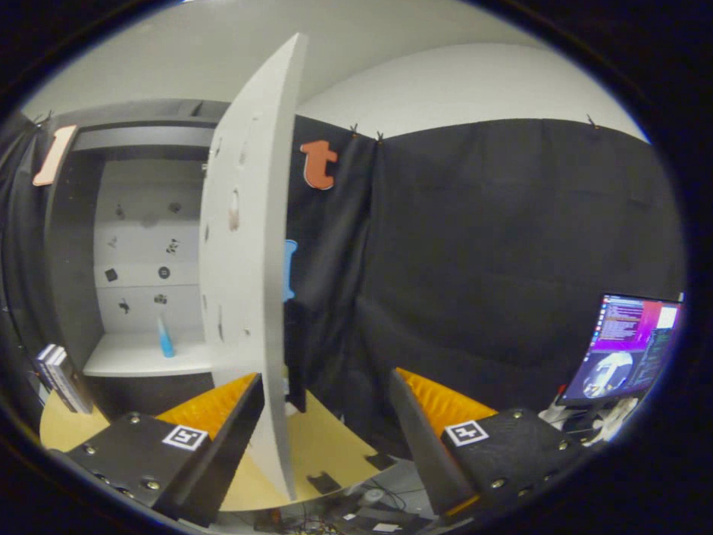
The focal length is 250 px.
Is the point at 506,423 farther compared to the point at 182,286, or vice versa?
the point at 182,286

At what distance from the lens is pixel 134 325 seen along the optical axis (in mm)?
497

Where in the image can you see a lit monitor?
(626, 349)

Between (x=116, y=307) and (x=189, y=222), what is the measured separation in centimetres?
38.2

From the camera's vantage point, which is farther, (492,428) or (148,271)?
(148,271)

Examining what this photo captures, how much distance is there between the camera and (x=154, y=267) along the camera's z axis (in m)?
0.547

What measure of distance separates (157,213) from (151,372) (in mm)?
506

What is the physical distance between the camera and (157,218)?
0.540 m

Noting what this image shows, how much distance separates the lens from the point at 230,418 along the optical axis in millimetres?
81

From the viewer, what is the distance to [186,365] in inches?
16.86

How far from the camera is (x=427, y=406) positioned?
0.101 m

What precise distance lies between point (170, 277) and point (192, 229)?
0.178m

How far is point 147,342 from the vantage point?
47.7 centimetres

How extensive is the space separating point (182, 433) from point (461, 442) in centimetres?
10.4

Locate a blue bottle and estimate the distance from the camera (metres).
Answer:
(164, 339), 0.468 metres

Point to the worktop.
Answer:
(324, 452)

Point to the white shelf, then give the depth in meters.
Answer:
(142, 359), 0.387 meters

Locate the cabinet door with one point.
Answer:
(243, 245)

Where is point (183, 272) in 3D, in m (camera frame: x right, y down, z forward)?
(-0.506, 0.011, 0.606)

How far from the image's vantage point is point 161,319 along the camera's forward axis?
558mm

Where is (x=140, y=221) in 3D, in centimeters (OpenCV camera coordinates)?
(-61.2, -16.5, 50.3)

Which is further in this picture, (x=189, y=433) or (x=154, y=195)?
(x=154, y=195)
